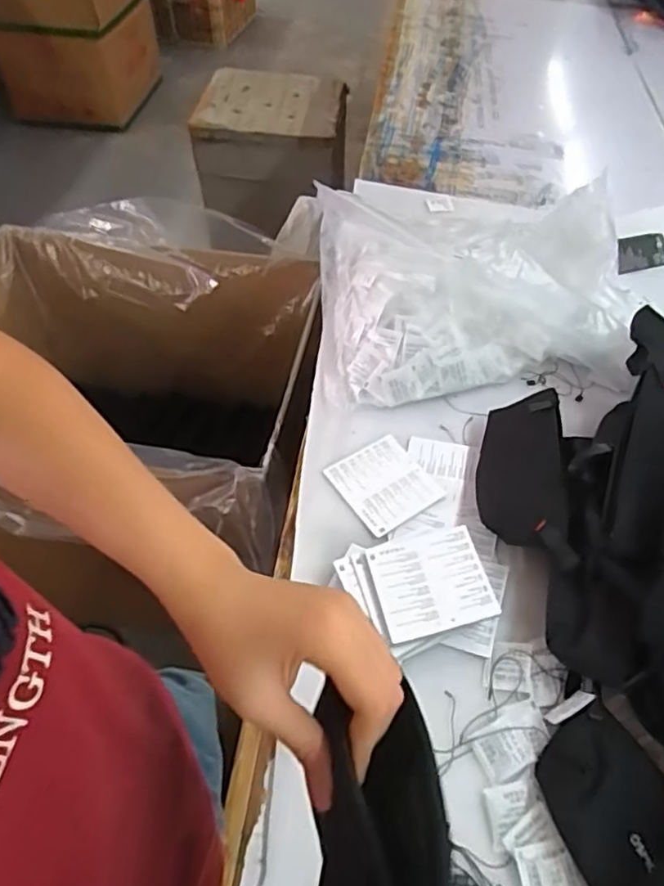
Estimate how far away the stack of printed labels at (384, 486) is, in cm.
65.3
